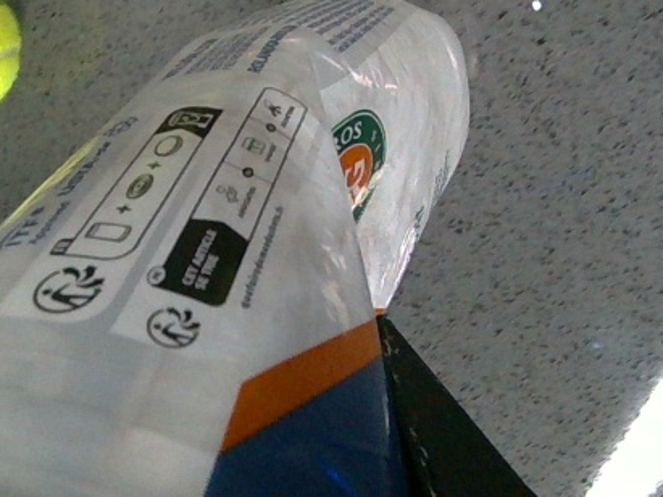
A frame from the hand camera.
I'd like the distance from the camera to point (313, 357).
About 72 millimeters

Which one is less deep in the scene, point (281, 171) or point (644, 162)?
Point (281, 171)

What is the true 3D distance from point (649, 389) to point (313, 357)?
About 254 millimeters

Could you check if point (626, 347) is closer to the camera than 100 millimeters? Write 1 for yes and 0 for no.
0

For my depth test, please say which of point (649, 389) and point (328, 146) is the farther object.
Point (649, 389)

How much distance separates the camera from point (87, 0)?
About 273 millimeters

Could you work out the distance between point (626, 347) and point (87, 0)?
About 276 millimeters

